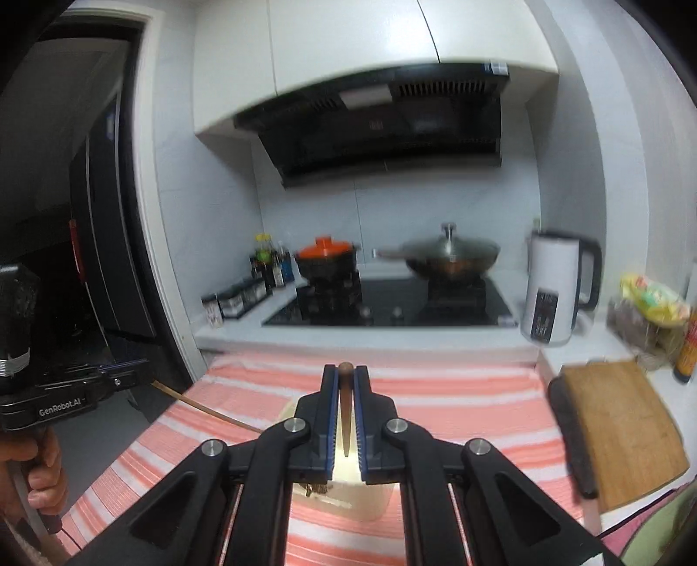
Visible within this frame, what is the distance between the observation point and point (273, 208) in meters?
1.202

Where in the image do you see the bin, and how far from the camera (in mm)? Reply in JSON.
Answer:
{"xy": [349, 501], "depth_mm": 261}

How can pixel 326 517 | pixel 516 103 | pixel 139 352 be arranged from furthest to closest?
pixel 139 352
pixel 516 103
pixel 326 517

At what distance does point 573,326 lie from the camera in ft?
1.542

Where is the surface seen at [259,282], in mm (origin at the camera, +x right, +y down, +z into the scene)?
(-346, -76, 1061)

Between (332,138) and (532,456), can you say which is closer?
(532,456)

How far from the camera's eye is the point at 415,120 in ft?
2.395

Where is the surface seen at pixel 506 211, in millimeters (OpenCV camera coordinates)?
(657, -362, 895)

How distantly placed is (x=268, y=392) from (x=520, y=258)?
1.065 m

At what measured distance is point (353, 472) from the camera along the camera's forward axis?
25.5 cm

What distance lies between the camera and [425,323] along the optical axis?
69.0 centimetres

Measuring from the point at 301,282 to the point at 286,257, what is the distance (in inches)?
5.45

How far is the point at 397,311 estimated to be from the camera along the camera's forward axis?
2.393 feet

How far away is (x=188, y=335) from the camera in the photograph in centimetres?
80.9

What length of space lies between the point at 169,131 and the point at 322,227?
77.6cm

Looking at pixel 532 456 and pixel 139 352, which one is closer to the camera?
pixel 532 456

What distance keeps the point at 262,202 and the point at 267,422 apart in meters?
1.046

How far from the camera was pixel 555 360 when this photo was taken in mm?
423
